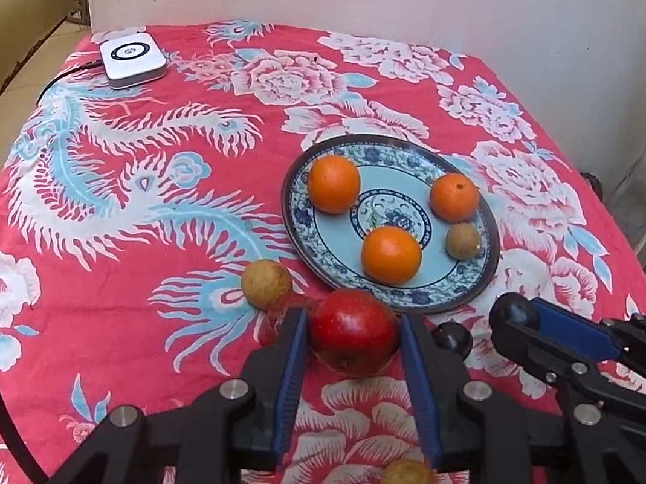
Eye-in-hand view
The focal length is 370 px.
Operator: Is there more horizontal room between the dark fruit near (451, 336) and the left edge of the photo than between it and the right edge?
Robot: yes
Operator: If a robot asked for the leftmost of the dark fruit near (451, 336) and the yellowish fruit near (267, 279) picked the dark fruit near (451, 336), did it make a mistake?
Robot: yes
